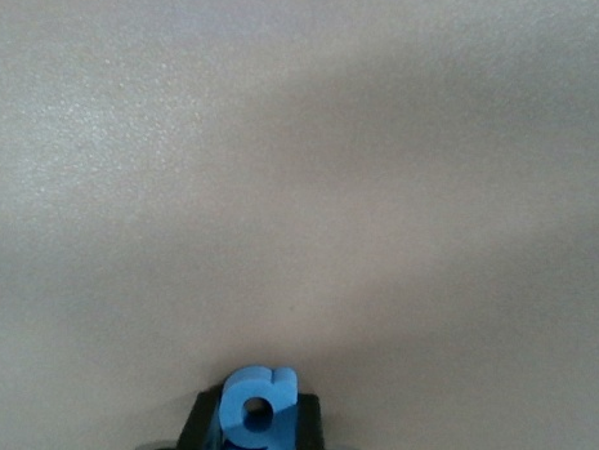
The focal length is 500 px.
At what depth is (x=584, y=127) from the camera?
0.440 ft

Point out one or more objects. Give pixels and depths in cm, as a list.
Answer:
- chunky blue foam letter (254, 419): 15.1 cm

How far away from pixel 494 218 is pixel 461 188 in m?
0.013

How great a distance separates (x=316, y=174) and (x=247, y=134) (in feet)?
0.071

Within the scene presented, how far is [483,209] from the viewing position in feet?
0.459

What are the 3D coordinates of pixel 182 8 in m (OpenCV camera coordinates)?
(-0.031, -0.057, 0.132)

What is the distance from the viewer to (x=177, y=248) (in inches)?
5.76

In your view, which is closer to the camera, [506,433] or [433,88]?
[433,88]

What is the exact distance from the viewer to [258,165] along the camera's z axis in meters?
0.140

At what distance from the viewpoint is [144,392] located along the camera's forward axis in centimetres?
15.7

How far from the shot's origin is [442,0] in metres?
0.129

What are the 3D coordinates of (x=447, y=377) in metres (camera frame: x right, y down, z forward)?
(0.045, 0.047, 0.151)

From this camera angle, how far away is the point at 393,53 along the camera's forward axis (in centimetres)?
13.2

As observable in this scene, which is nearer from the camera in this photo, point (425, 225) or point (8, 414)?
point (425, 225)

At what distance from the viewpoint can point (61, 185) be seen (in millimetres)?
144

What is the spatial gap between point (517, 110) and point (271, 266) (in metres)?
0.079

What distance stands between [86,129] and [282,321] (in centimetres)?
7.9
